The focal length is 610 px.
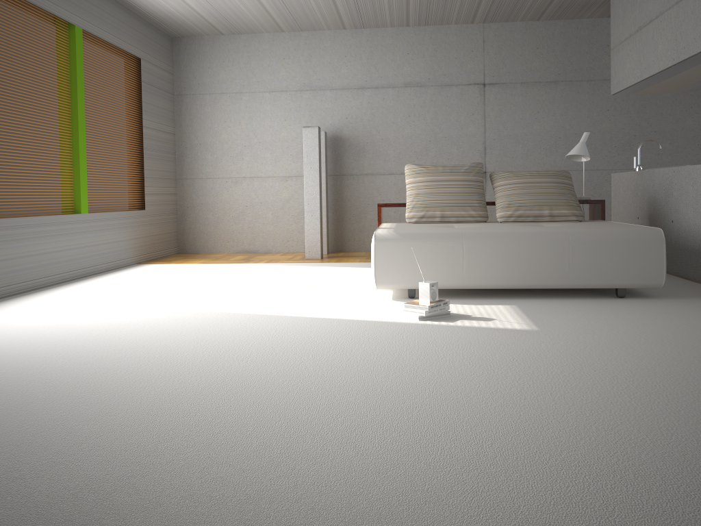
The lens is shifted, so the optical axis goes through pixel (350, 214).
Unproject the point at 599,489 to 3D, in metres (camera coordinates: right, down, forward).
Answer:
(0.67, 0.74, 1.63)

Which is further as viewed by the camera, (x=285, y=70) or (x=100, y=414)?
(x=285, y=70)

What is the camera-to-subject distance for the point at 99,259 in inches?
261

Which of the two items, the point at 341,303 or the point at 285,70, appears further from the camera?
the point at 285,70

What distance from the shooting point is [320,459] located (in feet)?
6.06

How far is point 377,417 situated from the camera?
219cm

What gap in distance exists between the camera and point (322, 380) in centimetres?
264

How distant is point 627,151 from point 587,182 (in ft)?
2.20

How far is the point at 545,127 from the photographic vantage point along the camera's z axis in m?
8.32

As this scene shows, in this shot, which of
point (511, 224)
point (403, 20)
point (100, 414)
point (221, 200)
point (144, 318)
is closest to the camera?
point (100, 414)

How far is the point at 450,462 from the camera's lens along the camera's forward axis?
181cm

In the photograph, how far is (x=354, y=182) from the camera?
8597 millimetres

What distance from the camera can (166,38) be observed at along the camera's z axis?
854 centimetres

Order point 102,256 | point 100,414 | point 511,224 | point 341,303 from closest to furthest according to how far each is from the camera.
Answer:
point 100,414, point 341,303, point 511,224, point 102,256

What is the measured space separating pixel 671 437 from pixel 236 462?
1.39 meters

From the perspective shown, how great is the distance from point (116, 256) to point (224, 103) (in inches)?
113

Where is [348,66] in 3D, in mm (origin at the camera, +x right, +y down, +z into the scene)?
(-24, -2097, 8552)

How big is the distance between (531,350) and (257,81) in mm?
6579

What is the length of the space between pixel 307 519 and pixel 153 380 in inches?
55.4

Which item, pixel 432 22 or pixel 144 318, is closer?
pixel 144 318

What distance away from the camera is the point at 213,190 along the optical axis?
880 cm

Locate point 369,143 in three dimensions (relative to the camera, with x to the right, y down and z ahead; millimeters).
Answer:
(266, -1005, 8562)

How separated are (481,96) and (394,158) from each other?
4.84ft
